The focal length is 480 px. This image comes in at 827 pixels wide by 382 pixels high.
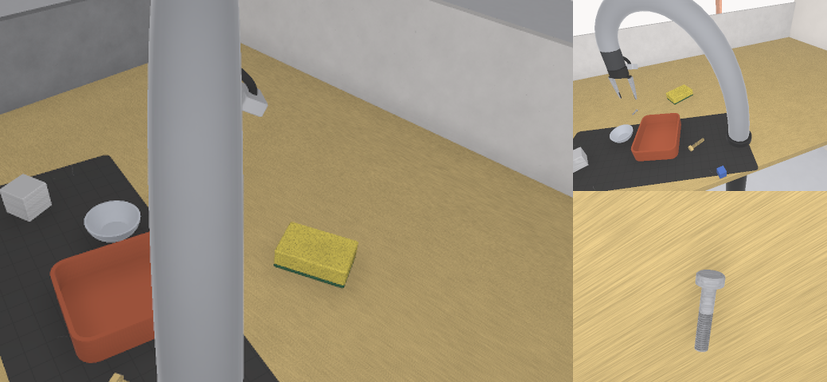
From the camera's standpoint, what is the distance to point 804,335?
0.669ft

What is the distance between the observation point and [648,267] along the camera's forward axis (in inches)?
7.46

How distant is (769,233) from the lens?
0.19 metres

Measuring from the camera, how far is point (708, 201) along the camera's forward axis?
0.596ft
